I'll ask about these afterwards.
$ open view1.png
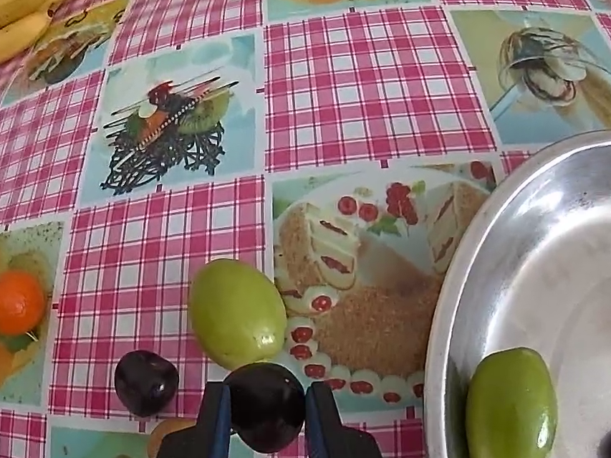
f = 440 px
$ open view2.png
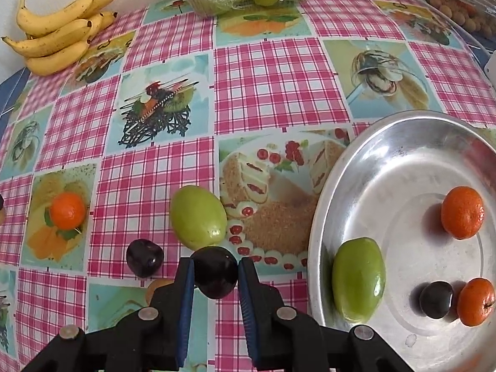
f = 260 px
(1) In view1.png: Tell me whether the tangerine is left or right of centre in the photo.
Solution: Left
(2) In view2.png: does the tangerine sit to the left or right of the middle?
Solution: Left
